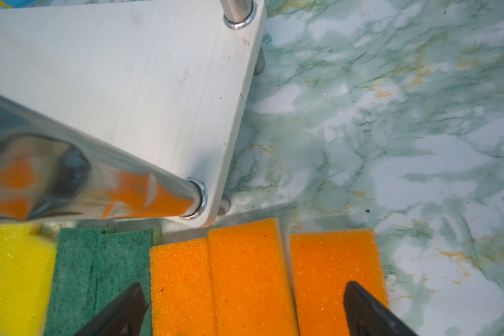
Dragging a cursor across the photo from the right edge to the left edge, which would it pass first, the orange sponge at x=256, y=319 or the yellow sponge at x=11, y=283?
Answer: the orange sponge
If image x increased to the left instead, would the x of the yellow sponge at x=11, y=283 minus the x of the orange sponge at x=256, y=319 be negative or positive?
Answer: positive
Which way should the wrist camera pan, left or right, to bring the green sponge at x=123, y=248 to the middle of the image?
Answer: left
If the gripper moved right, as seen from its wrist camera, would that carry it toward the green sponge at x=123, y=248?
Answer: no
Measuring in pixels up from the bottom edge of the photo, is the orange sponge at x=256, y=319 at a greater height than the green sponge at x=123, y=248?
Answer: no
With a depth crop keeping only points farther than some threshold, which of the yellow sponge at x=11, y=283 or the orange sponge at x=256, y=319 could be kept while the other is removed?
Answer: the yellow sponge
